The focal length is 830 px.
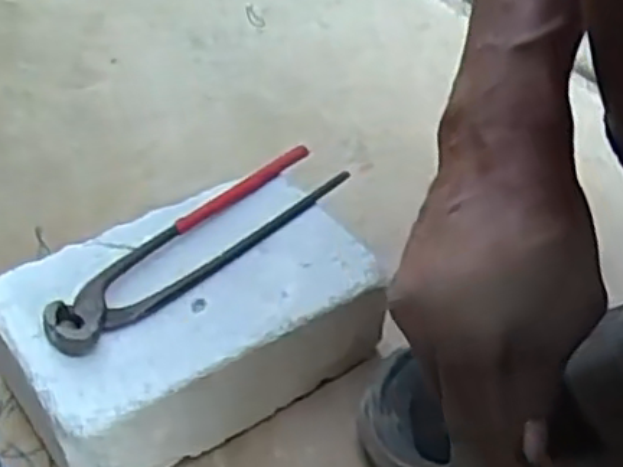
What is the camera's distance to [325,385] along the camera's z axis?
506 millimetres

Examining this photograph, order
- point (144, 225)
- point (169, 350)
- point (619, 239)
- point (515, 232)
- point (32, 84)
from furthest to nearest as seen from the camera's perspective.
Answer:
point (32, 84), point (619, 239), point (144, 225), point (169, 350), point (515, 232)

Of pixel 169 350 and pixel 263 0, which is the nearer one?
pixel 169 350

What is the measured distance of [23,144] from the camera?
2.219 ft

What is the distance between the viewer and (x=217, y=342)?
0.436 metres

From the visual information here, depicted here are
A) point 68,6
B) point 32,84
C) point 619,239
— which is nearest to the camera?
point 619,239

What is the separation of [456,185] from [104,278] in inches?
8.84

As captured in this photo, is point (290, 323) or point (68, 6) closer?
point (290, 323)

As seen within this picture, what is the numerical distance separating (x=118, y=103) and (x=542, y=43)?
1.588ft

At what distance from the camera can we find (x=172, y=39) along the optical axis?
80.5 centimetres

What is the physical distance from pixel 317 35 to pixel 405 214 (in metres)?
0.260

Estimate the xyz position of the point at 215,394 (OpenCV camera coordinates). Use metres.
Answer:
(-0.050, 0.084, 0.436)

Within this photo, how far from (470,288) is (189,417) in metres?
0.219

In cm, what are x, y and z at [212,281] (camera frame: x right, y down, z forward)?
(-5.5, 2.7, 46.3)

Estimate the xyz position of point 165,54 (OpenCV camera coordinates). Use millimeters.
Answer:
(-139, -170, 788)

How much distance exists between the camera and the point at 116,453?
0.415 m

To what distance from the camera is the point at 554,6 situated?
30.6cm

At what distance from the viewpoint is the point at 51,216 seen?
612mm

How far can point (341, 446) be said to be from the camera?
48.3cm

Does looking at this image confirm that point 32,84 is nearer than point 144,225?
No

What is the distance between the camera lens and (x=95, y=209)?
62.8cm

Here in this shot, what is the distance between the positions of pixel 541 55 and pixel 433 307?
0.106 meters

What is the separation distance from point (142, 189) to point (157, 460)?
0.261 meters
